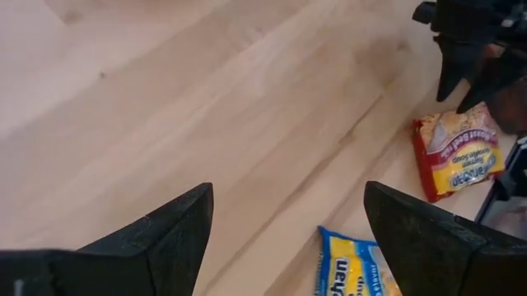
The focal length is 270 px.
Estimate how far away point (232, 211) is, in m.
0.243
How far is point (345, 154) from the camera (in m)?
0.303
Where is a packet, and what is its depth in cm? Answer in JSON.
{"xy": [454, 138], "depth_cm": 32.8}
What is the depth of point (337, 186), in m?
0.293
